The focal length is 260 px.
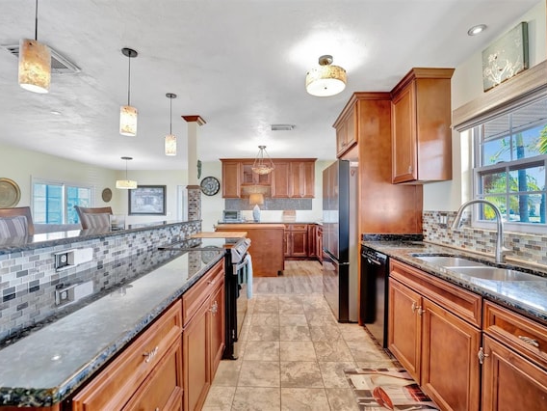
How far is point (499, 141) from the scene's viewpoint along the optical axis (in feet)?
6.37

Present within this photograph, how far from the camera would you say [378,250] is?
2.19m

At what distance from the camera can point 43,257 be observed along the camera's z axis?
1058 millimetres

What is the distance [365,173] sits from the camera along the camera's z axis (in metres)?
2.64

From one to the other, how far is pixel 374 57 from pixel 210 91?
151 cm

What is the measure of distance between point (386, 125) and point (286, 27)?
58.3 inches

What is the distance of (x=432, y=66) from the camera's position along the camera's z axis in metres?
2.13

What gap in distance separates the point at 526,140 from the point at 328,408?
2163mm

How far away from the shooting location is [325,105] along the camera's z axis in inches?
116

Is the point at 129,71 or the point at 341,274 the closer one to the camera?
the point at 129,71

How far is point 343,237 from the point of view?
2688 mm

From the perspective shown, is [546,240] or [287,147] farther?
[287,147]

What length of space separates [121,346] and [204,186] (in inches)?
247

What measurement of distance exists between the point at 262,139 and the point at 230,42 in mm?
2570

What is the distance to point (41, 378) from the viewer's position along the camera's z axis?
20.1 inches

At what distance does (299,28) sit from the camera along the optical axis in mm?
1659

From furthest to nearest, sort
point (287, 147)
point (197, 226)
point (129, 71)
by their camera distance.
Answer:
point (287, 147) > point (197, 226) > point (129, 71)

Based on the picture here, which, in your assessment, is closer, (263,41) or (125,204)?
(263,41)

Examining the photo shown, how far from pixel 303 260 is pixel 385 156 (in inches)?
144

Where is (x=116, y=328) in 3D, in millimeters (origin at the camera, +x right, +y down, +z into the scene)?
(-441, 344, 722)

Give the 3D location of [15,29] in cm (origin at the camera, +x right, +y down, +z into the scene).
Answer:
(-167, -114, 167)

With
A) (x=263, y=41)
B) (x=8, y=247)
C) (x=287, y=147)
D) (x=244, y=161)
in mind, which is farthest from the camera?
(x=244, y=161)

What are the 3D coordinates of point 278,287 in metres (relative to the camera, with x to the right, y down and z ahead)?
(0.08, 1.24, 3.95)
